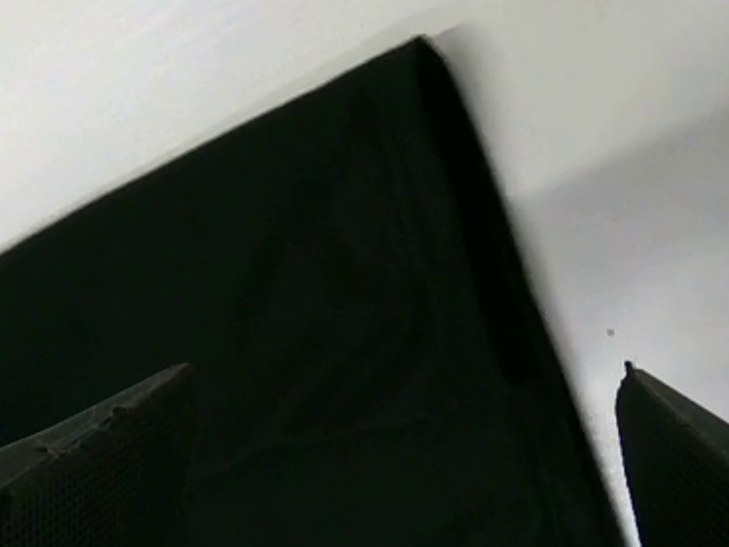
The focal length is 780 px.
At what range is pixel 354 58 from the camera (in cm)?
24.9

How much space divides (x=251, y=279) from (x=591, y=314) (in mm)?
114

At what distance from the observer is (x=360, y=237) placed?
0.251 meters

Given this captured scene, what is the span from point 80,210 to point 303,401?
115 mm

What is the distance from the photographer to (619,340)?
222 mm

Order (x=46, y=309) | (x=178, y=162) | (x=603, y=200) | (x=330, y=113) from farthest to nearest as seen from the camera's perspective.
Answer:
(x=46, y=309)
(x=178, y=162)
(x=330, y=113)
(x=603, y=200)

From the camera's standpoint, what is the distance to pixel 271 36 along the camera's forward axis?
26.1cm

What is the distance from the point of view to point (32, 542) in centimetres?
9.3

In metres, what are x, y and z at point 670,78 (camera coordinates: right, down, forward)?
(0.085, -0.054, 0.208)

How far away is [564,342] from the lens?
22.9 centimetres

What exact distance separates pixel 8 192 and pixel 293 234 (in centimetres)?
13.3

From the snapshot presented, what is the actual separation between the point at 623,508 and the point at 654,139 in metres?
0.110

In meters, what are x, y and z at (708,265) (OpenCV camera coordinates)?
(0.096, -0.002, 0.209)

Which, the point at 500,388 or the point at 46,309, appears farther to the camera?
the point at 46,309

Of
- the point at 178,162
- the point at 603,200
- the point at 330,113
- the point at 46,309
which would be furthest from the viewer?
the point at 46,309

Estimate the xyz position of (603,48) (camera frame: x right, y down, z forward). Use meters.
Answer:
(0.068, -0.064, 0.215)

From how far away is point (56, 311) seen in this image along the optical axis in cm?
30.9

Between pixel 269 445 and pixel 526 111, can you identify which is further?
pixel 269 445

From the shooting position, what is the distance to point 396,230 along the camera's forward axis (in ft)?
0.808

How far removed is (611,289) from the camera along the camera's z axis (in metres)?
0.222

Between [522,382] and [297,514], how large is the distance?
97 millimetres

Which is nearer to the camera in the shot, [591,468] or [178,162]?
[591,468]

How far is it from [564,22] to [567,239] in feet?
0.205
